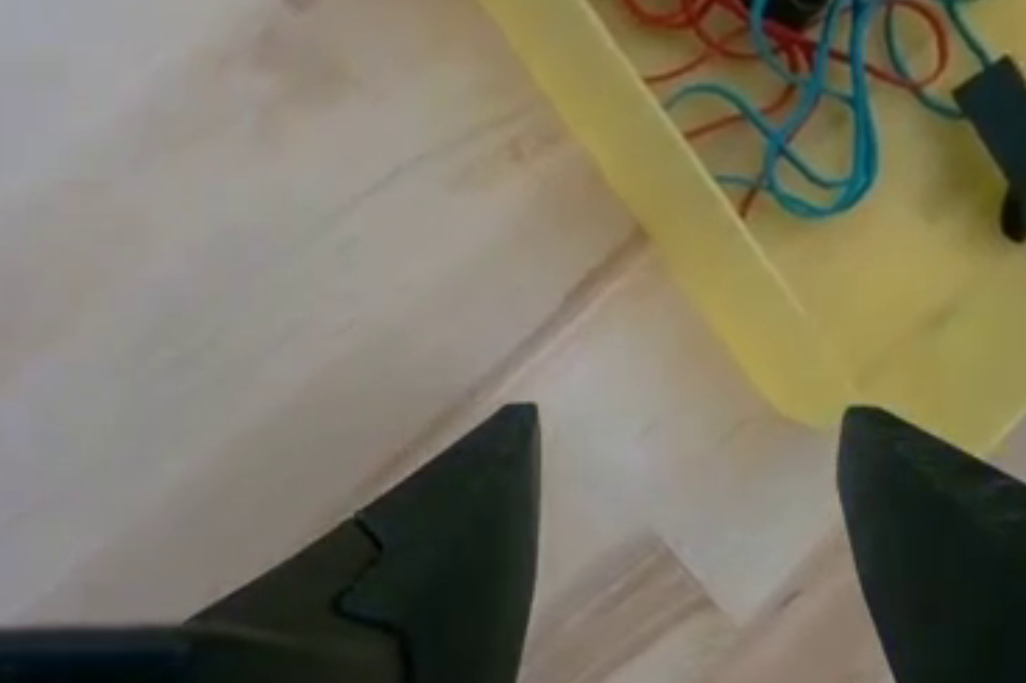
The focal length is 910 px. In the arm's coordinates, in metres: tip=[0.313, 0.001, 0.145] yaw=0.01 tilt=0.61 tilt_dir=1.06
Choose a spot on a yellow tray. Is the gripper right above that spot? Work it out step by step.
Yellow tray: pixel (879, 305)
Going straight down, the gripper lands at: (478, 445)
Error right in the image ≈ 0.119 m
Error up in the image ≈ 0.042 m
Image right, in the arm's axes = (cos(yaw), sin(yaw)) = (cos(0.01), sin(0.01)) = (1.000, 0.010)
Image up, in the arm's axes = (-sin(yaw), cos(yaw)) = (-0.010, 1.000)
Move = error right × image right + error up × image up = 0.119 × (1.000, 0.010) + 0.042 × (-0.010, 1.000) = (0.119, 0.043) m
Target = tip + move = (0.313, 0.001) + (0.119, 0.043) = (0.432, 0.044) m
Length of the move = √(0.119² + 0.043²) = 0.127 m
Lined up (within 0.02 m)? 0.127 ≥ 0.02, so no
